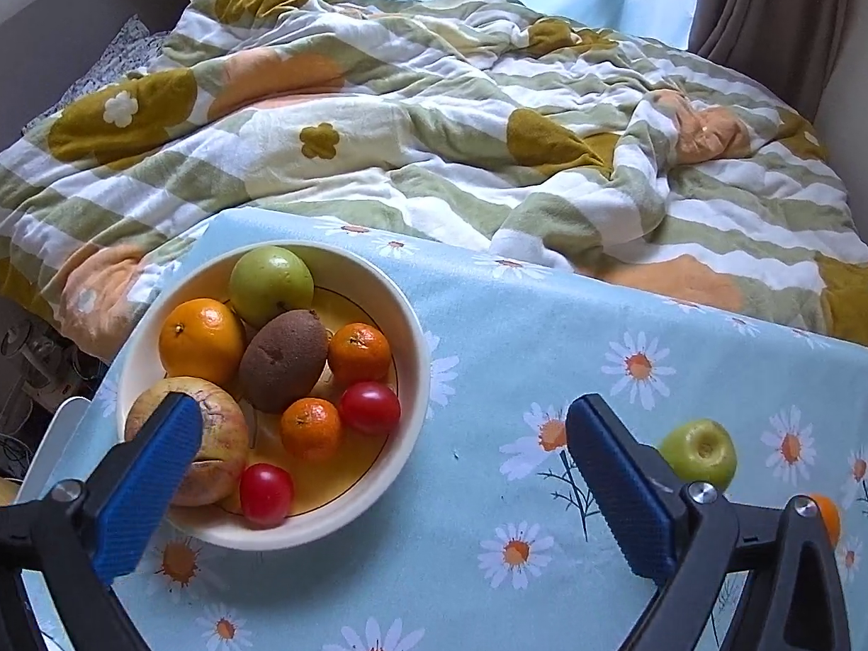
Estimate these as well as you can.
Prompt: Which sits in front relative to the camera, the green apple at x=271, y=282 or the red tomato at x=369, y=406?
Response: the red tomato

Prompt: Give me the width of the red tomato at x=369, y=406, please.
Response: approx. 33 millimetres

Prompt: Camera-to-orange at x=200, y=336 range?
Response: approx. 238 millimetres

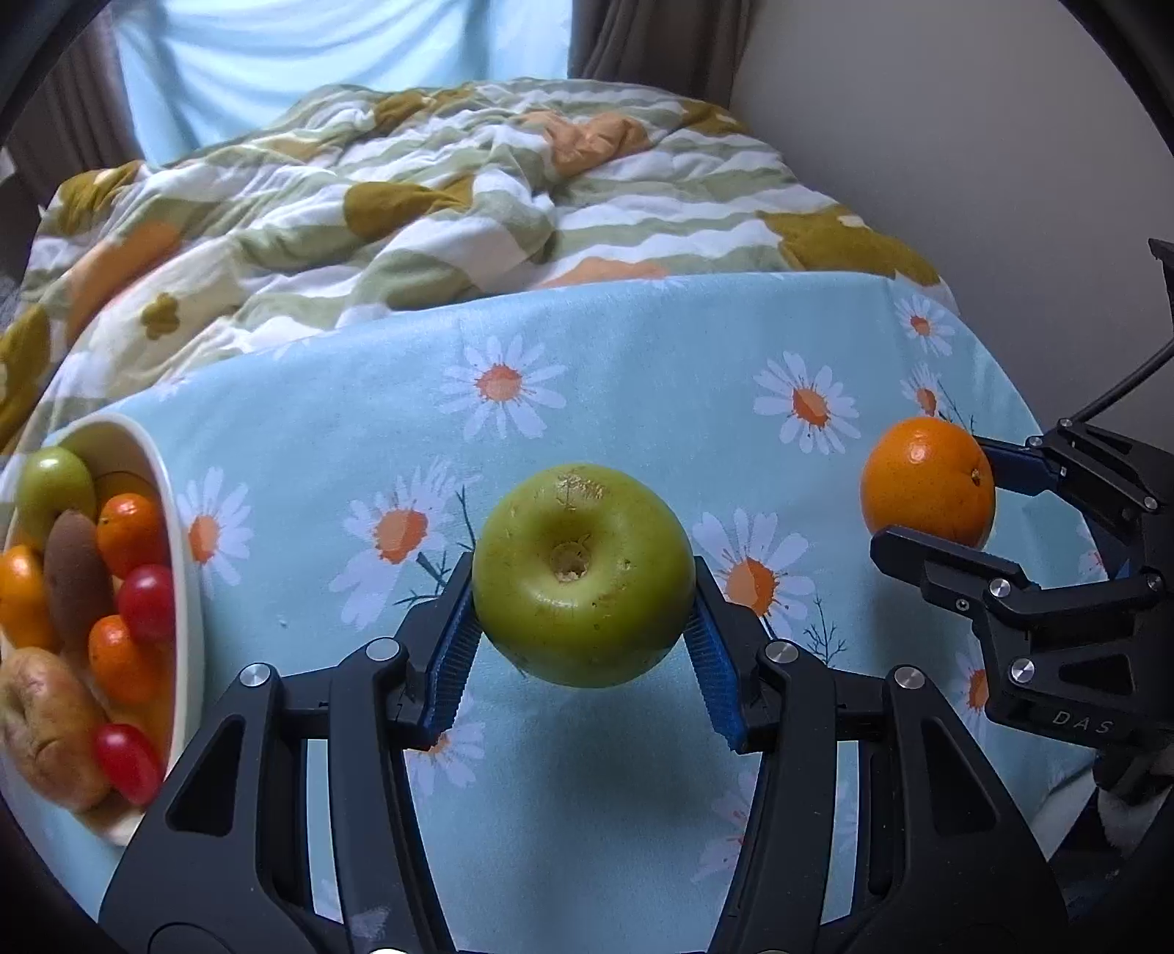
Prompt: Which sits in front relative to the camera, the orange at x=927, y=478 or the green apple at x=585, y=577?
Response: the green apple

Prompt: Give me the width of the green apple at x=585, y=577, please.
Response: approx. 47 millimetres

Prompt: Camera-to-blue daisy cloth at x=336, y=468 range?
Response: approx. 164 millimetres

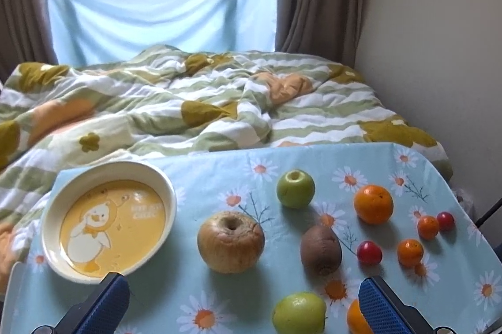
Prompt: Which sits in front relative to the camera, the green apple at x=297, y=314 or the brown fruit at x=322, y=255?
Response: the green apple

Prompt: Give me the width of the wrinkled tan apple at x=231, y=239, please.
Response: approx. 70 millimetres

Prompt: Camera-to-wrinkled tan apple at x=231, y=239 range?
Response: approx. 269 millimetres

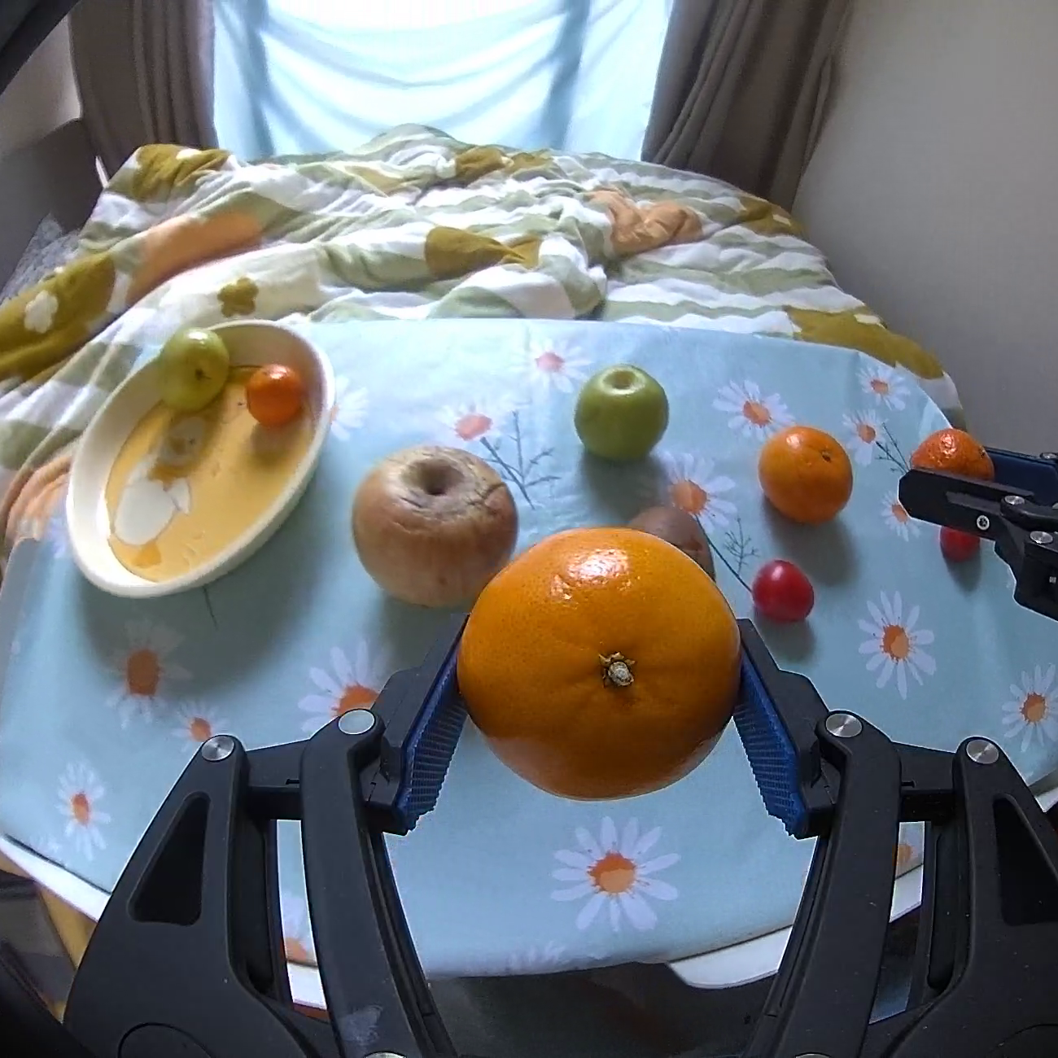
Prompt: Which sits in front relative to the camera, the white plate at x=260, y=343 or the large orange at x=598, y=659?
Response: the large orange

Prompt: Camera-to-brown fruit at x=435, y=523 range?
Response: approx. 182 millimetres

